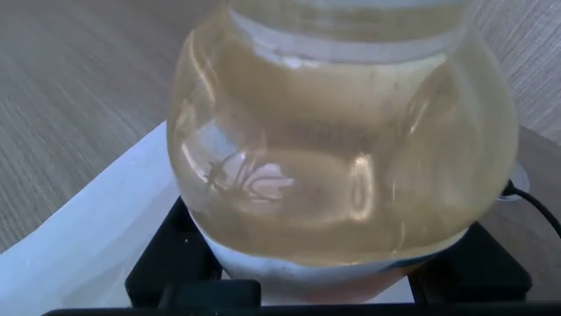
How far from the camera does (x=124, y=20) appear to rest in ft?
1.201

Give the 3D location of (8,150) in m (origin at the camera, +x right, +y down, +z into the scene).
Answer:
(-0.233, -0.004, 0.240)

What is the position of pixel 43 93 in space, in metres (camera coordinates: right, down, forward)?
(-0.238, -0.062, 0.282)

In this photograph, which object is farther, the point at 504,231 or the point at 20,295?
the point at 504,231

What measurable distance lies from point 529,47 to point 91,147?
383 millimetres

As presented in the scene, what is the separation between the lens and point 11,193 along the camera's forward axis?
8.55 inches

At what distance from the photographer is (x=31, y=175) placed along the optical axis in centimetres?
22.7

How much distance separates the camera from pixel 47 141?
0.812 ft

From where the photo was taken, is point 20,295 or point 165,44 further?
point 165,44

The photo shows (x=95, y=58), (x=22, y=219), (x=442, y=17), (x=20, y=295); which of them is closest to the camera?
(x=20, y=295)

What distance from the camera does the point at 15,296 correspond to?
0.458ft

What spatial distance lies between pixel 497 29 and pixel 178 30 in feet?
1.116

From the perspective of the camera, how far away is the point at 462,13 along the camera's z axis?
255mm

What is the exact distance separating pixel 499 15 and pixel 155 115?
316mm

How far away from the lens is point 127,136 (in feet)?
0.839

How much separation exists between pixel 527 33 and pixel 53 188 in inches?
15.83

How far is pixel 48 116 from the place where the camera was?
0.265 m
